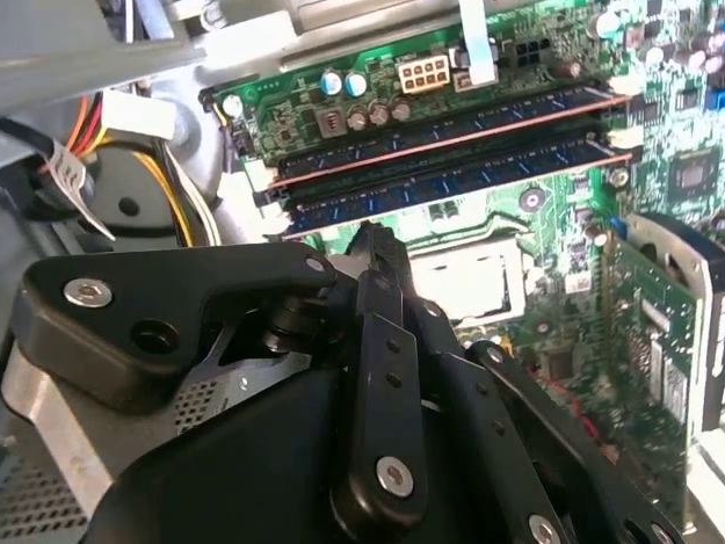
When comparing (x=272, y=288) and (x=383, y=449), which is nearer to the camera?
(x=383, y=449)

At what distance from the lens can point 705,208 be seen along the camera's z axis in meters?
0.214

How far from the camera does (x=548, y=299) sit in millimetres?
240

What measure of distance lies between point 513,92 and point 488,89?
0.034ft

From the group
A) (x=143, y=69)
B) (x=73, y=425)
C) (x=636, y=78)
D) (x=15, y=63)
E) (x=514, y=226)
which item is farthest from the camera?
(x=514, y=226)

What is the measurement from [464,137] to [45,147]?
0.421ft

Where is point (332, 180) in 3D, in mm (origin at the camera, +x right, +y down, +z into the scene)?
(-13, -40, 198)

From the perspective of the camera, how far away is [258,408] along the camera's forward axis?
7.1 centimetres

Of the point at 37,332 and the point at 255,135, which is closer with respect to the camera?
the point at 37,332

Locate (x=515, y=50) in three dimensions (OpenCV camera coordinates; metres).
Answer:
(0.060, -0.087, 0.178)

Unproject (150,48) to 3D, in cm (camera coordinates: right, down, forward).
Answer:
(-6.9, -7.3, 14.8)

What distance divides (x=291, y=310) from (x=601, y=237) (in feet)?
0.544

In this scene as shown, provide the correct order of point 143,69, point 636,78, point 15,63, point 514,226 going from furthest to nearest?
point 514,226 → point 636,78 → point 143,69 → point 15,63

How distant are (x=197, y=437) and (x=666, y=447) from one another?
0.742ft

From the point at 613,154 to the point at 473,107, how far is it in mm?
56

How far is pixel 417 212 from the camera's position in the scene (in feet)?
0.704

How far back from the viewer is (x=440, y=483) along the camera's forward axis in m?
0.073

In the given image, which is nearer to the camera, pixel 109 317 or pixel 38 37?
pixel 109 317

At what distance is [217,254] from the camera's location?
0.094m

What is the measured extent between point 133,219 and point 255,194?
77mm

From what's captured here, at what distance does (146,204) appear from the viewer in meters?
0.222

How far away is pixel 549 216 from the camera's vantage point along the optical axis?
8.52 inches

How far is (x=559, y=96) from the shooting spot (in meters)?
0.177
